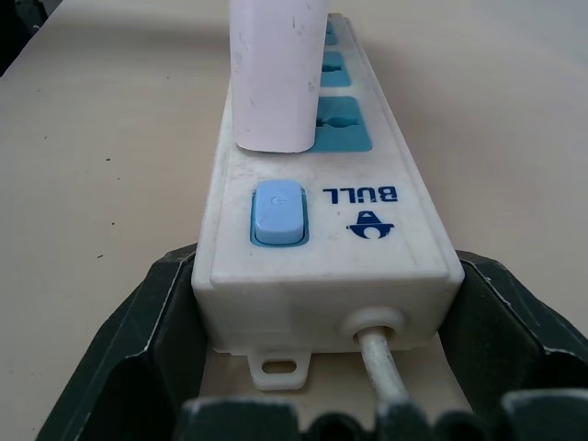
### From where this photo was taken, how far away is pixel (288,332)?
About 7.9 centimeters.

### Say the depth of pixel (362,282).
It's about 7.1 centimeters away.

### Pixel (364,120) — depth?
Estimated at 10.8 centimeters.

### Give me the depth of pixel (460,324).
It's roughly 7.5 centimeters from the lens.

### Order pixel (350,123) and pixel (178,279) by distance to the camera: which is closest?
It's pixel (178,279).

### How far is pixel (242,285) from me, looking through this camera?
I'd estimate 6.9 centimeters.

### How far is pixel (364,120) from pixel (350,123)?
About 0.4 centimeters.

